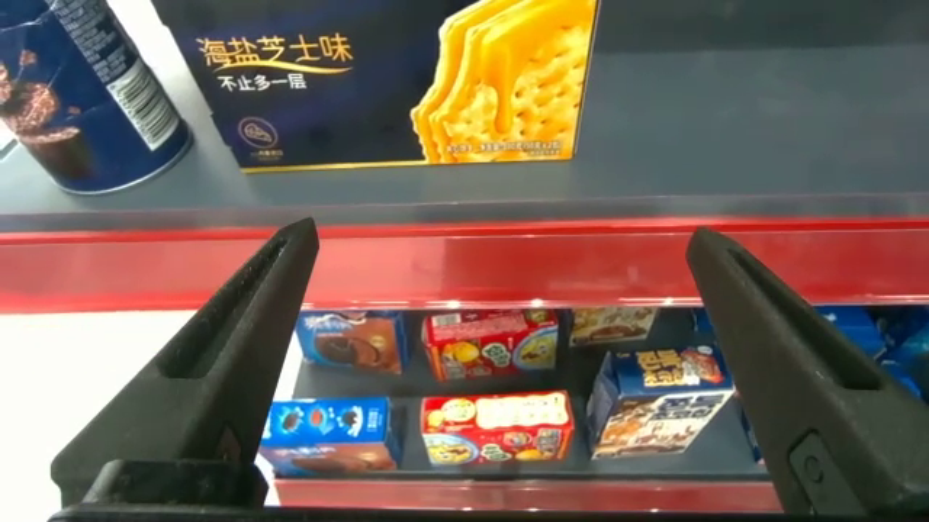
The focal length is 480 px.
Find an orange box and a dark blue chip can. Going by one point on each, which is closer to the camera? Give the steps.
Orange box: pixel (482, 428), depth ≈ 45.7 cm
Dark blue chip can: pixel (89, 113), depth ≈ 20.1 cm
Compare the depths: 20.1 < 45.7
Closer to the camera: dark blue chip can
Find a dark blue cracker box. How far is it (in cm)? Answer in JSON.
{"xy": [330, 435], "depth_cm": 45.4}
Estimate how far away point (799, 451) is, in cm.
8.3
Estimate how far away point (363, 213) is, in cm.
21.3
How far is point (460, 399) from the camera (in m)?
0.47
